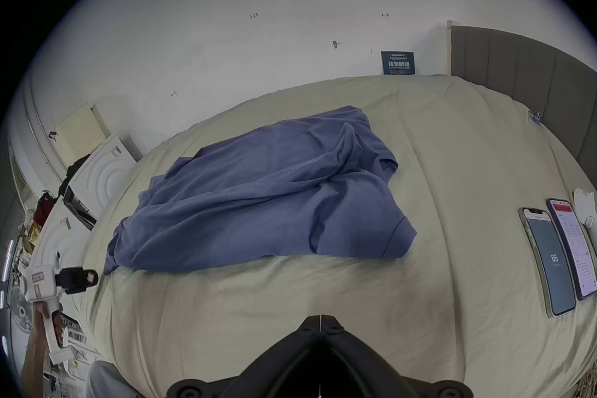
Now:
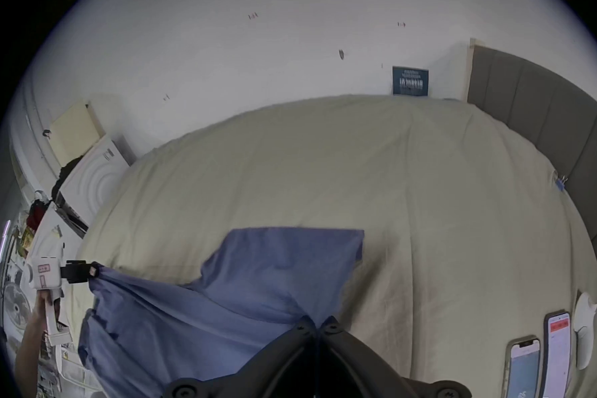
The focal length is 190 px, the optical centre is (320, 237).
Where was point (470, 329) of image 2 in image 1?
[478, 193]
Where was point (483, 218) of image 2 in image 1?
[467, 132]
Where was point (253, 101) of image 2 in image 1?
[257, 90]
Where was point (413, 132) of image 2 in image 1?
[402, 91]
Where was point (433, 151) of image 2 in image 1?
[419, 100]
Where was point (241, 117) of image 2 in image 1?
[248, 102]
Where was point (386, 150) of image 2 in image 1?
[380, 101]
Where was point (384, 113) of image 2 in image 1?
[376, 83]
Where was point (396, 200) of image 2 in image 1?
[393, 123]
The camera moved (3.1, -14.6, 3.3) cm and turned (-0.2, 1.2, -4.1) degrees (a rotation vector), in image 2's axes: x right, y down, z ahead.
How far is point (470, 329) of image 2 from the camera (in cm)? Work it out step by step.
Match in image 1: (478, 193)
Lens distortion: too large to triangulate
Estimated depth: about 15.4 cm
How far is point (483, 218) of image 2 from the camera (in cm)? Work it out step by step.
Match in image 1: (467, 132)
Lens distortion: too large to triangulate
Estimated depth: about 22.1 cm
